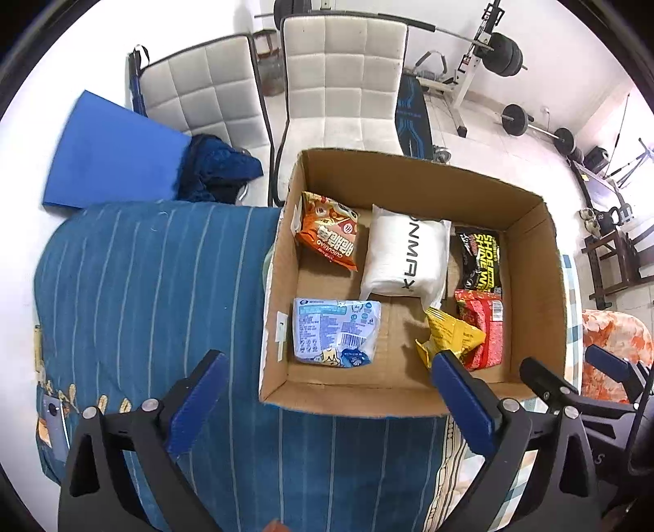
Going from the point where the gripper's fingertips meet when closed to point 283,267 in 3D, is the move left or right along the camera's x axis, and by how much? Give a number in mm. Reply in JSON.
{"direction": "left", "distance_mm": 44}

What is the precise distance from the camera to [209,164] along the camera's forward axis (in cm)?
64.2

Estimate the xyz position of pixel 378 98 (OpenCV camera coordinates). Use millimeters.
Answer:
(178, -645, 720)

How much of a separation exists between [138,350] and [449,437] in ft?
1.524

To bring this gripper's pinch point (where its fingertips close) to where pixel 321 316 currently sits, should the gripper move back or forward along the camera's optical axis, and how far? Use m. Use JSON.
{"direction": "forward", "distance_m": 0.134}

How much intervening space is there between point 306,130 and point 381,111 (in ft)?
0.945

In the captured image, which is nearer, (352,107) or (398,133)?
(352,107)

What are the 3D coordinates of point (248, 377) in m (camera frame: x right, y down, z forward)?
(-0.101, 0.124, 0.288)

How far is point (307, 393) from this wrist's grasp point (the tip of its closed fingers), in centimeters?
13.3

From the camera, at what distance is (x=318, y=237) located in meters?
0.279

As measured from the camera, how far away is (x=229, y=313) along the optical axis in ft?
1.011

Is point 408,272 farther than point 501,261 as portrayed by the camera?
No

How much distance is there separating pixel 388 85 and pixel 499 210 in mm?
684

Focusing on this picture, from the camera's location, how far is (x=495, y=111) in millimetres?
1524

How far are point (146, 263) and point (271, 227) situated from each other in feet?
0.684

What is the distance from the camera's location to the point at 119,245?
1.019 ft

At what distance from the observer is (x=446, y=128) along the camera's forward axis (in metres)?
1.383

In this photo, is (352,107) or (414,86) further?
(414,86)

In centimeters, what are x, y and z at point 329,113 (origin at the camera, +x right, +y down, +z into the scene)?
(0.3, -61.3, 78.8)

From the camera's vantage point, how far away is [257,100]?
1.971 ft

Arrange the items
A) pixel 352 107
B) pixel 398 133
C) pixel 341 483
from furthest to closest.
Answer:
pixel 398 133 → pixel 352 107 → pixel 341 483

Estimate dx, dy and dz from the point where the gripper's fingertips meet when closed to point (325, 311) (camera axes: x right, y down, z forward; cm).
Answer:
(-0.3, 0.0, 13.6)

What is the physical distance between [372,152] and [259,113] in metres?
0.617

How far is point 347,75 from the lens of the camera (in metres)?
0.644

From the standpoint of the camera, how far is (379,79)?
64.4cm

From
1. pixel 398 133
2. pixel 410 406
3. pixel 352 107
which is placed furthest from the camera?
pixel 398 133

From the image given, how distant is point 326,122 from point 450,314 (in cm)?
81.2
